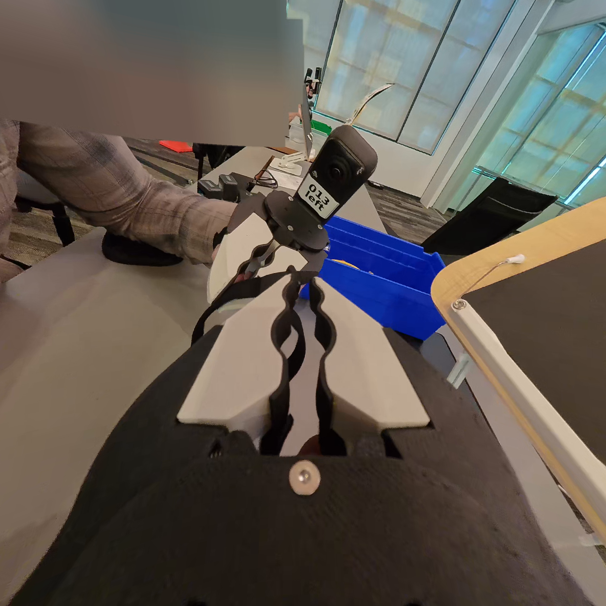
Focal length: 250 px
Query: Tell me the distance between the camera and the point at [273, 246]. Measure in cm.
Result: 23.9
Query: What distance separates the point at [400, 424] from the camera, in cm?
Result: 6.3
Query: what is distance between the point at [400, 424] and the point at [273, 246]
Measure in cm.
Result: 20.1
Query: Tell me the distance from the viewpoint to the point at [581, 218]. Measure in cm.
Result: 26.8
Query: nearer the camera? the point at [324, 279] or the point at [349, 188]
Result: point at [349, 188]
